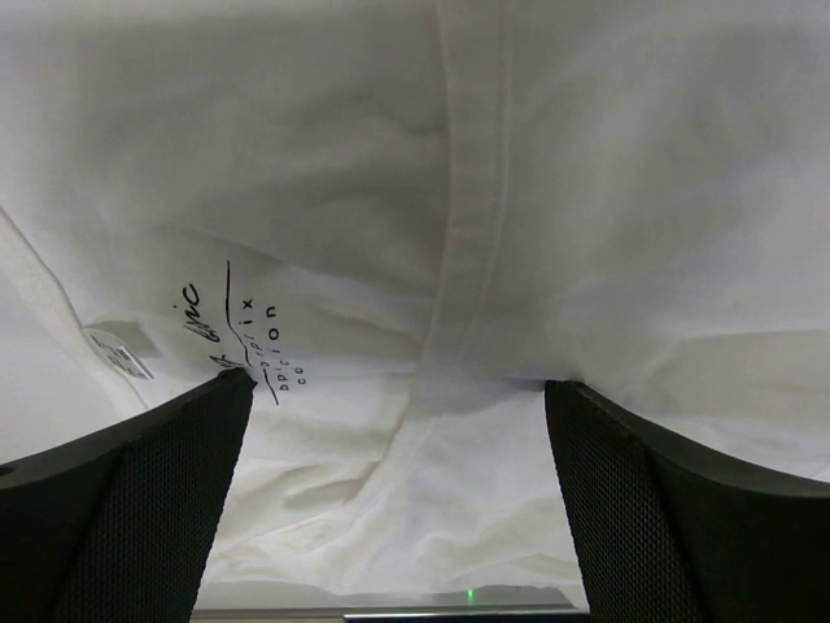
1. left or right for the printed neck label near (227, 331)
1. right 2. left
2
